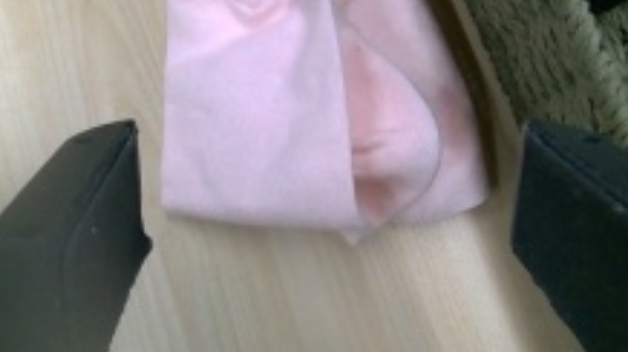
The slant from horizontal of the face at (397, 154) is 18°.
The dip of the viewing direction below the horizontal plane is 86°.
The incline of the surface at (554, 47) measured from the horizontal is 90°.
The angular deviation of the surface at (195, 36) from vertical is 68°.
